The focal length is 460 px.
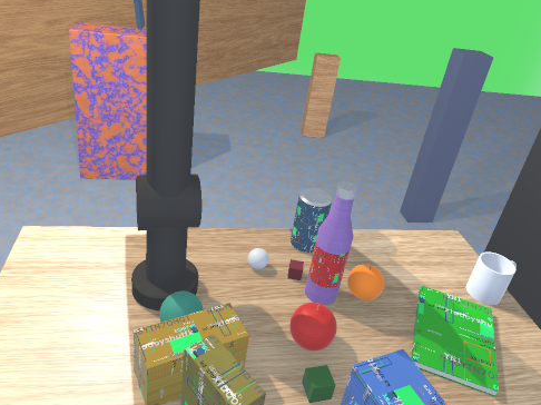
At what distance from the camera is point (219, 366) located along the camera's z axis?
491mm

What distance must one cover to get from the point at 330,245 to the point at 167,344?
0.982ft

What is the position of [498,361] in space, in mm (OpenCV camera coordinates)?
(381, 265, 780)

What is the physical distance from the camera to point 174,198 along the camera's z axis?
0.686 metres

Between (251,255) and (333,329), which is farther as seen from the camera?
(251,255)

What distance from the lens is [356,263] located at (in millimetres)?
951

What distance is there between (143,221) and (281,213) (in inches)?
83.32

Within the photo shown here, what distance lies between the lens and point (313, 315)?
719 mm

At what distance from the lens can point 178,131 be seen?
0.635 meters

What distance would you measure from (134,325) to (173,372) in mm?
161

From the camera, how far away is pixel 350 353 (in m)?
0.753

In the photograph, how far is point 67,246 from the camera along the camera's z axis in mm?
879

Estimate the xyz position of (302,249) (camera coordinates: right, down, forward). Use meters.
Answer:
(0.065, 0.096, 0.950)

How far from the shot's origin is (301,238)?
0.939 meters

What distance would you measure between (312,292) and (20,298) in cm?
47.9
